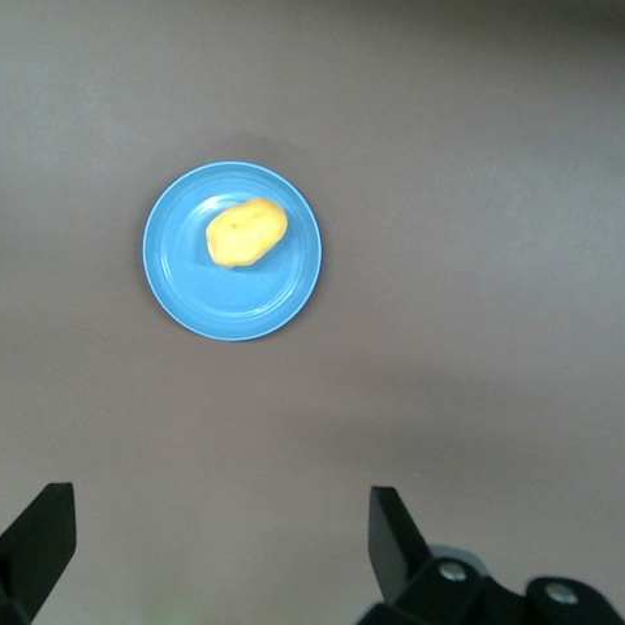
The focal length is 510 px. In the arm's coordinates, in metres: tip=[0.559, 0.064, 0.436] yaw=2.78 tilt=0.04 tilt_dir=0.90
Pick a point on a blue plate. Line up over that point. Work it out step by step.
Blue plate: at (240, 302)
Spot straight below the gripper: (251, 309)
Offset right in the picture ≈ -0.013 m
Offset up in the picture ≈ 0.008 m
Picture right, in the arm's axes = (cos(yaw), sin(yaw)) = (cos(2.78), sin(2.78)) = (-0.935, 0.354)
Picture up, in the arm's axes = (-sin(yaw), cos(yaw)) = (-0.354, -0.935)
Move = offset right × picture right + offset up × picture up = -0.013 × (-0.935, 0.354) + 0.008 × (-0.354, -0.935) = (0.009, -0.012) m
Goal = tip + move = (0.559, 0.064) + (0.009, -0.012) = (0.568, 0.052) m
Distance to move = √(0.009² + (-0.012)²) = 0.015 m
Lined up before the move (within 0.02 m)? 0.015 < 0.02, so yes
